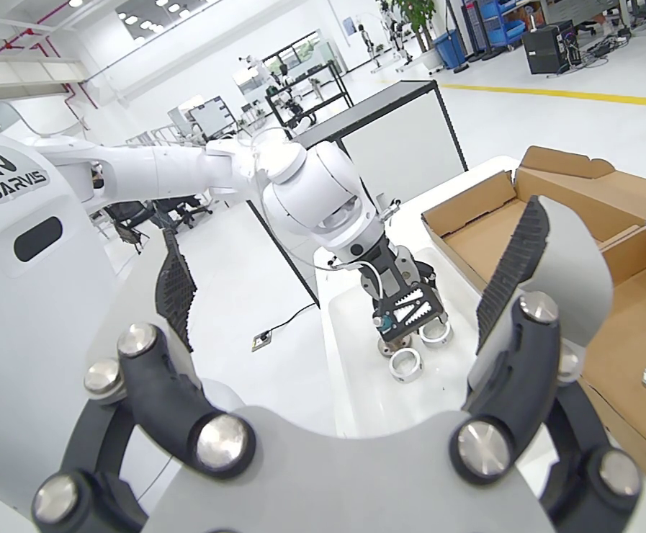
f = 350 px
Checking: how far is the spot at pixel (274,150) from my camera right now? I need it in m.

Looks like 0.40 m.

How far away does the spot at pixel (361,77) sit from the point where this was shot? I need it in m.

The spot at pixel (361,77) sits about 5.76 m away.

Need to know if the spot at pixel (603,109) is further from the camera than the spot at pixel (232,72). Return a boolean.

false

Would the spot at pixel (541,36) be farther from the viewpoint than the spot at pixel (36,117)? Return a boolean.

false

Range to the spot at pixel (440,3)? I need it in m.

About 4.25 m from the camera.

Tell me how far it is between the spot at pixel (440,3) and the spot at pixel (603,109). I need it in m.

roughly 3.46 m

